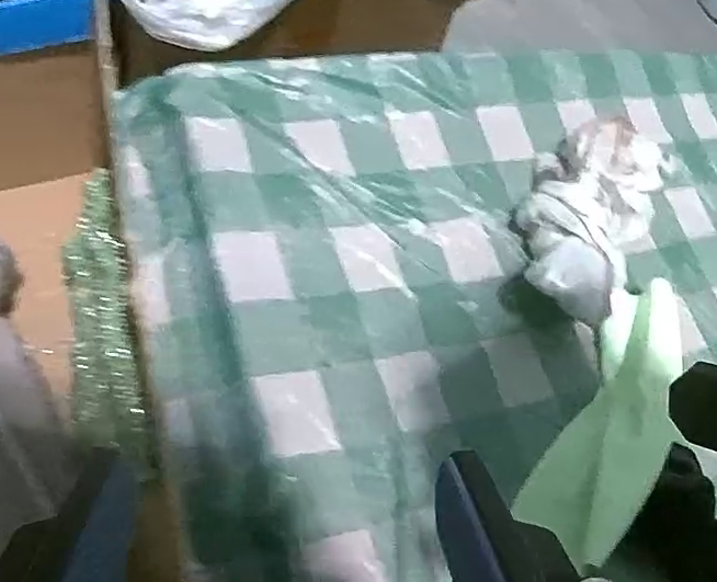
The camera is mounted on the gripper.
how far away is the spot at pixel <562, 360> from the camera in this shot 32.6 centimeters
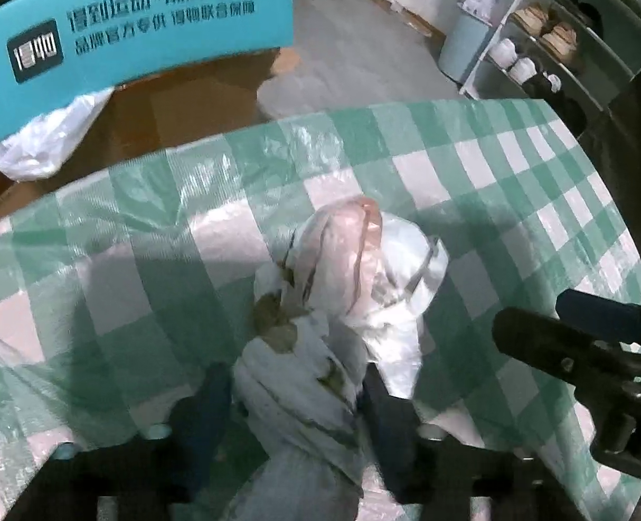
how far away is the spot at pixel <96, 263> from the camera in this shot 11.8 centimeters
